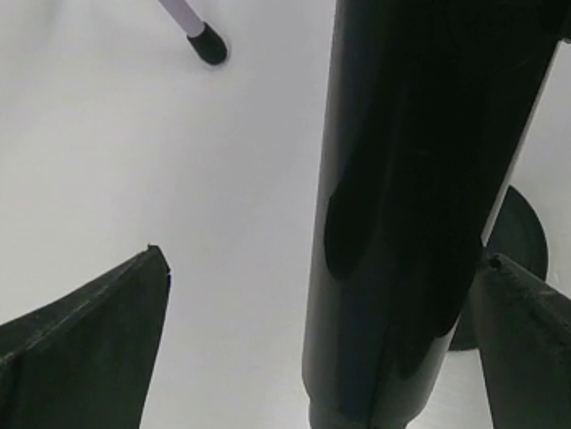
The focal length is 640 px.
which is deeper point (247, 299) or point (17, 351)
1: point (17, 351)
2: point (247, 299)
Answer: 2: point (247, 299)
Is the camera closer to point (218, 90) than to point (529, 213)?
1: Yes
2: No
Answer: 2: No
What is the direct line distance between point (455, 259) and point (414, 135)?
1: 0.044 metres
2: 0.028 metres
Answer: 2: 0.028 metres
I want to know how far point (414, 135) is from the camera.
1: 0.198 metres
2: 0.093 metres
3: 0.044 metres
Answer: 2: 0.093 metres
